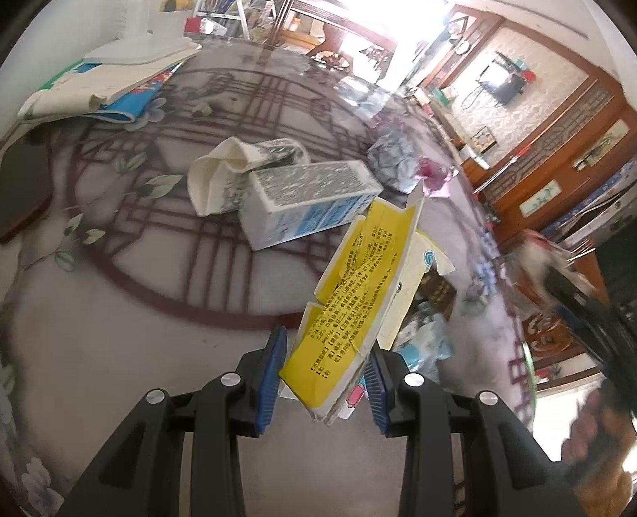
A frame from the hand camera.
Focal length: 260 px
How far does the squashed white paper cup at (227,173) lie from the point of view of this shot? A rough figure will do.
16 cm.
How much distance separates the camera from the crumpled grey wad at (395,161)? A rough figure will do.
27 cm, roughly.
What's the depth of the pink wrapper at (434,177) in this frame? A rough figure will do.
The pink wrapper at (434,177) sits about 32 cm away.
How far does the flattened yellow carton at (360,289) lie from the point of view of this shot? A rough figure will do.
About 11 cm from the camera.
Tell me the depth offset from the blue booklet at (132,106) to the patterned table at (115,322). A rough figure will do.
Roughly -7 cm.
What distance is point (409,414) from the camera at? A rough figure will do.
Estimated at 6 cm.
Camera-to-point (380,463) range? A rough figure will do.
Approximately 14 cm.
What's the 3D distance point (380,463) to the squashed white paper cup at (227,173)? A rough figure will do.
Around 24 cm, point to point.
